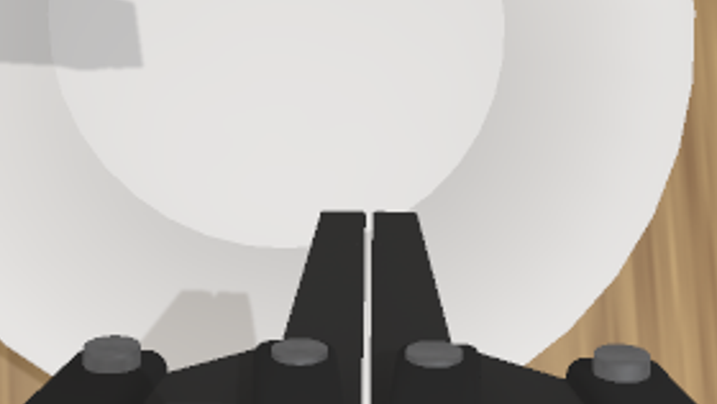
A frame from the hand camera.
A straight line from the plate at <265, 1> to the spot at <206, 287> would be 5cm long.
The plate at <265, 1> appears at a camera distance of 26cm.
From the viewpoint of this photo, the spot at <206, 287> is 25cm away.
